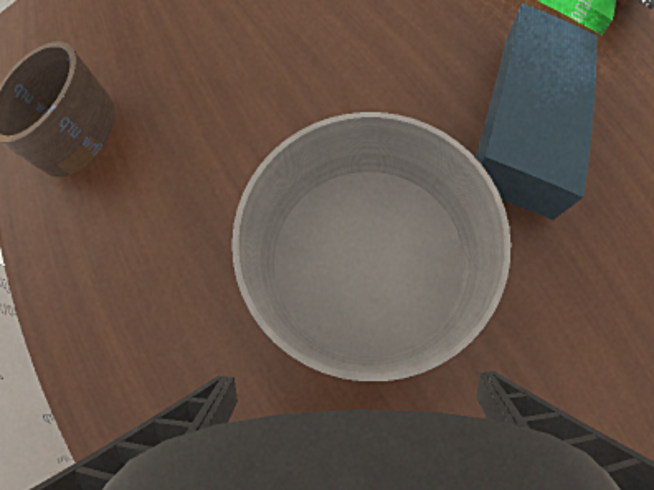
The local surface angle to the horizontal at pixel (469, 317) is 85 deg.
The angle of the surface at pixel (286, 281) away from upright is 89 deg.
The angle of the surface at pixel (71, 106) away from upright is 1 deg.
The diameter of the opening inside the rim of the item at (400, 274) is 96 millimetres.
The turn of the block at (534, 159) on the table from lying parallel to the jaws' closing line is 68 deg.
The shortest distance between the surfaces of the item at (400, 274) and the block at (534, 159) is 11 millimetres.
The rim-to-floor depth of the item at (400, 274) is 39 millimetres.
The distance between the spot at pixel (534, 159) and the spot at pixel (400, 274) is 78 millimetres.
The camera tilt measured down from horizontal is 75 deg.
